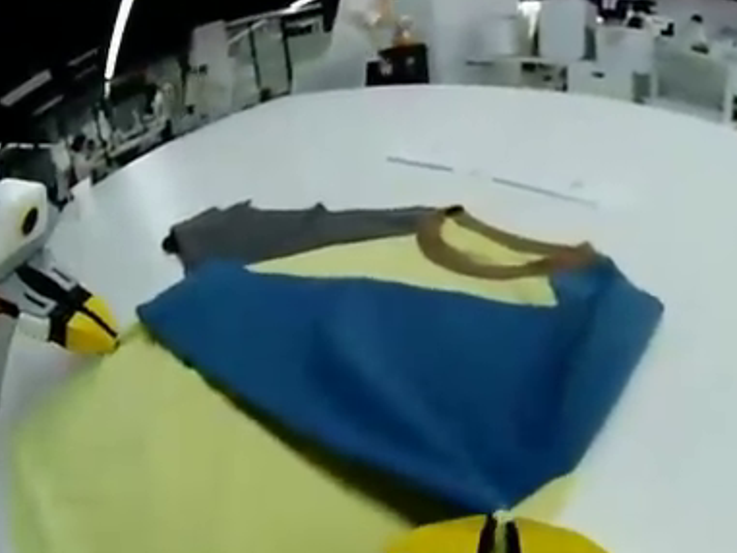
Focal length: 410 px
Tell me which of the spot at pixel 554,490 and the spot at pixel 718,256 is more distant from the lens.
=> spot at pixel 718,256
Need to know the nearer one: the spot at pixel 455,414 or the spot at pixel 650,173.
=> spot at pixel 455,414
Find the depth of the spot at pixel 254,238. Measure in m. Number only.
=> 0.387
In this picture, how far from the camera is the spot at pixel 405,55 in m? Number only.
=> 2.490
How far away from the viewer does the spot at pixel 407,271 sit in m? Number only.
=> 0.274
